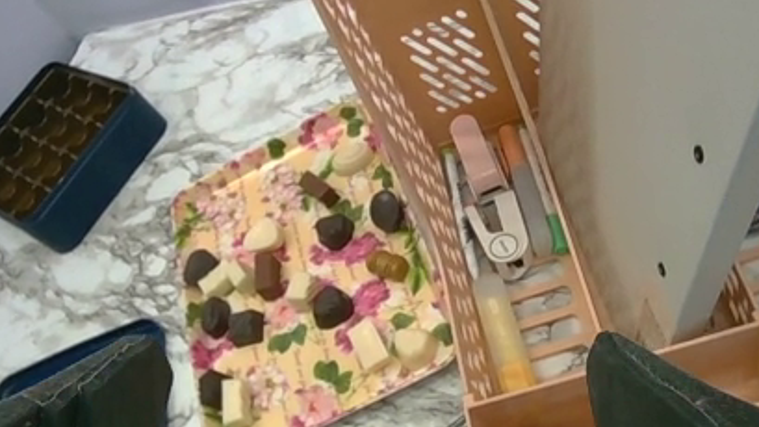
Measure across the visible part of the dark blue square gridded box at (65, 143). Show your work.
Real size ≈ 18.4 cm
Opposite edges: (7, 219), (114, 80)
Size in the image = √((114 − 7)² + (219 − 80)²) = 175 px
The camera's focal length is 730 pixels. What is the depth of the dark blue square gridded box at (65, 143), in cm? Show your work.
Depth = focal length × real size ÷ size in the image = 730 × 18.4 ÷ 175 = 76.8 cm
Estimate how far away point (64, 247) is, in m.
0.741
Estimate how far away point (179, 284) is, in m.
0.665
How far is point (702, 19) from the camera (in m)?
0.274
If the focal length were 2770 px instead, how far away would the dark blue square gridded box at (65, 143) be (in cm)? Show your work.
Depth = focal length × real size ÷ size in the image = 2770 × 18.4 ÷ 175 = 291.2 cm
